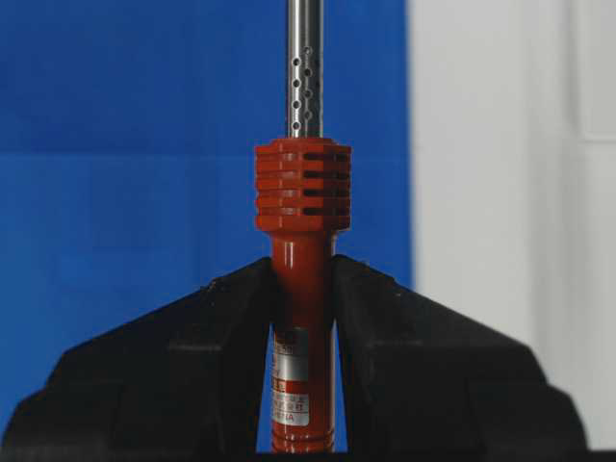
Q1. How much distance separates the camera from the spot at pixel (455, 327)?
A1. Roughly 0.089 m from the viewpoint.

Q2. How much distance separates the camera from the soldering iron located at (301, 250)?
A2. Roughly 0.150 m from the viewpoint.

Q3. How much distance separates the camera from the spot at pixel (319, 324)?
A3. Roughly 0.150 m from the viewpoint.

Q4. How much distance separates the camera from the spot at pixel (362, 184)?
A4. Roughly 0.321 m from the viewpoint.

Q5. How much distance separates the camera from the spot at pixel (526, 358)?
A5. Roughly 0.079 m from the viewpoint.

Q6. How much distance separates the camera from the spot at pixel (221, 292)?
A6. Roughly 0.113 m from the viewpoint.

